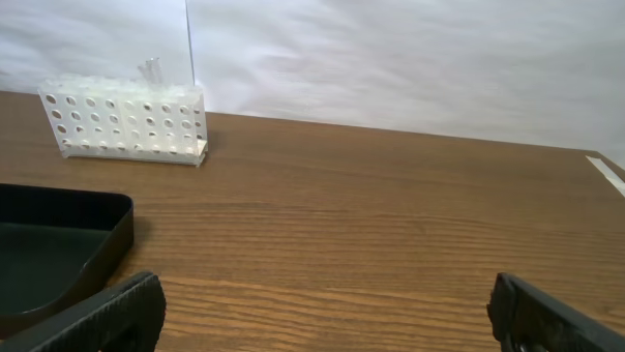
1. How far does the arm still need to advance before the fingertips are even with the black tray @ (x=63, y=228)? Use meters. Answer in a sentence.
The forward offset of the black tray @ (x=63, y=228) from the gripper's fingertips along the gripper's axis is 0.200 meters.
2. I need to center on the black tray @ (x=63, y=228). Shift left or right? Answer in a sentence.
To bring the tool in line with the black tray @ (x=63, y=228), nudge it left.
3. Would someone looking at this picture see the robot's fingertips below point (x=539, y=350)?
No.
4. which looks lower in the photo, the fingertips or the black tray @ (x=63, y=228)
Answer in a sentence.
The fingertips are lower in the photo.
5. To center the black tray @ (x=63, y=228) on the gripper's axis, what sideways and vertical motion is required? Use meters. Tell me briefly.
You'd move 0.266 meters left and 0.120 meters down.
